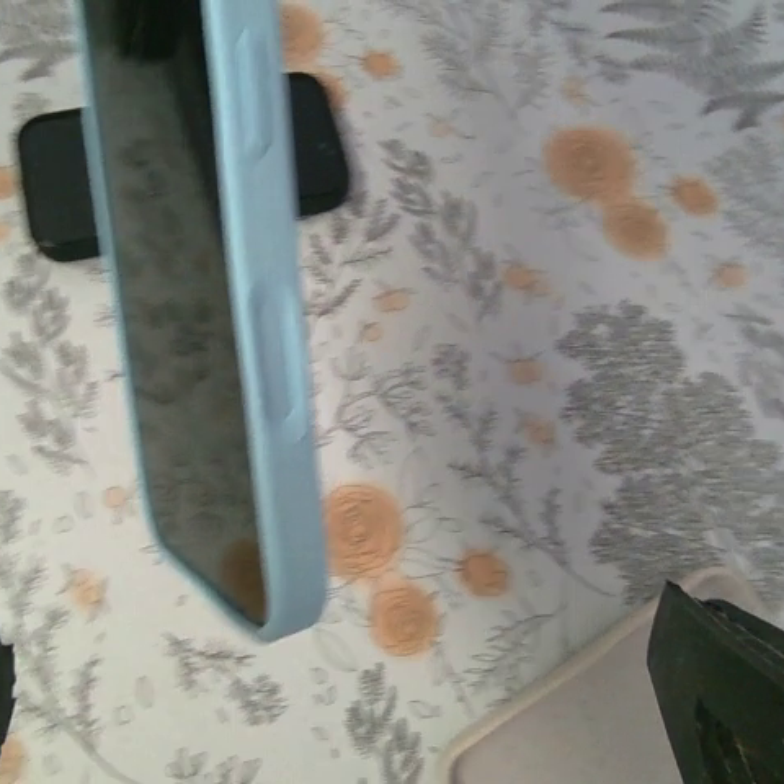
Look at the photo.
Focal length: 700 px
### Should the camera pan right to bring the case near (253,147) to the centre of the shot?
No

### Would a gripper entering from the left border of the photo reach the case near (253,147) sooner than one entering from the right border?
Yes

